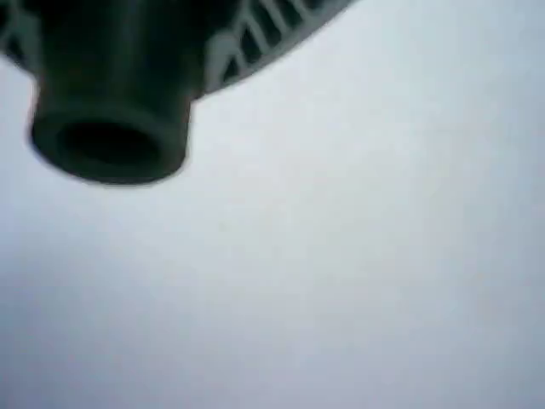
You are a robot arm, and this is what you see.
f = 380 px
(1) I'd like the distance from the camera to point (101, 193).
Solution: 167 mm.
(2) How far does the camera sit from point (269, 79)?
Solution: 166 mm.
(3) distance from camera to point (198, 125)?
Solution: 166 mm.
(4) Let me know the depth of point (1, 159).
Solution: 154 mm.
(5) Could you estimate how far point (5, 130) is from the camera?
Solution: 151 mm.
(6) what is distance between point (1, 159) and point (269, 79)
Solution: 114 mm.
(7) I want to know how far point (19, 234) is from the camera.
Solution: 164 mm.
